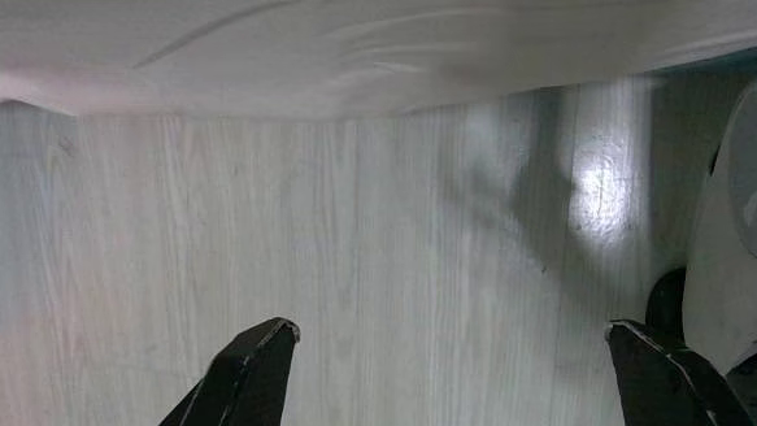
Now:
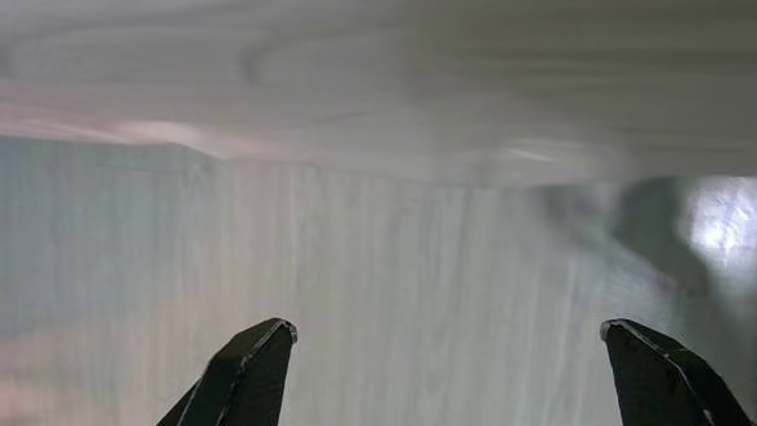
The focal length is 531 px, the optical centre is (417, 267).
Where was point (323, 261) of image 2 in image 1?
[214, 236]
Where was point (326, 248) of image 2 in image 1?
[215, 222]
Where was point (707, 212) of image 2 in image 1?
[588, 150]
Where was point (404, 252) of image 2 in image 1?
[299, 217]
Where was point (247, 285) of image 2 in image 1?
[130, 271]
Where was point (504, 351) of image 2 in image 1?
[411, 306]
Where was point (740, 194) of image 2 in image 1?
[616, 131]
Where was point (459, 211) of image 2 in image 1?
[351, 169]
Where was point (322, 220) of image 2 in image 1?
[207, 192]
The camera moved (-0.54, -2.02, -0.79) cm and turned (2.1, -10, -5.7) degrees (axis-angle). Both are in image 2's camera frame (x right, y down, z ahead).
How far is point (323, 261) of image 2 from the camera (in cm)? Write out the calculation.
Match in image 1: (214, 236)
Lens distortion: small
Without the rotation = (214, 236) rotated by (-2.1, 10, 5.7) degrees = (318, 242)
Shift in y = 242 - 261 = -19 px
Pixels from centre = 242 - 267 = -25 px
Depth = (focal length * move down - pixels from centre * move ahead) / shift = (531 * (-2.02) - (-25) * (-0.79)) / (-19) = (-1072.62 - 19.75) / (-19) = -1092.37 / (-19) = 57.5 cm
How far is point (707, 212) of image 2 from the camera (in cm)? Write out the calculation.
Match in image 1: (588, 150)
Lens distortion: small
Without the rotation = (588, 150) rotated by (-2.1, 10, 5.7) degrees = (707, 186)
Shift in y = 186 - 212 = -26 px
Pixels from centre = 186 - 267 = -81 px
Depth = (focal length * move down - pixels from centre * move ahead) / shift = (531 * (-2.02) - (-81) * (-0.79)) / (-26) = (-1072.62 - 63.99) / (-26) = -1136.61 / (-26) = 43.7 cm
